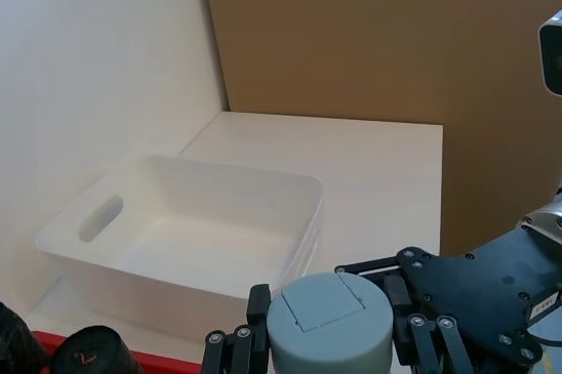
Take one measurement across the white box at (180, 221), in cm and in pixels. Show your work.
Physical span ≈ 22.2 cm
Edges: (165, 330), (189, 160)
Span in pixels = √((189 - 165)² + (330 - 160)²) = 172 px
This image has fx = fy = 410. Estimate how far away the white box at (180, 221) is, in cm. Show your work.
Distance from the camera = focal length × physical span / span in pixels = 410 × 22.2 / 172 = 52.9 cm
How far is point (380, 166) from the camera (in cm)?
71.1
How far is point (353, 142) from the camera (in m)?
0.778
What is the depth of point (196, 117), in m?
0.825
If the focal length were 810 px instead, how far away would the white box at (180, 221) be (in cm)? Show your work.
Distance from the camera = focal length × physical span / span in pixels = 810 × 22.2 / 172 = 104.5 cm
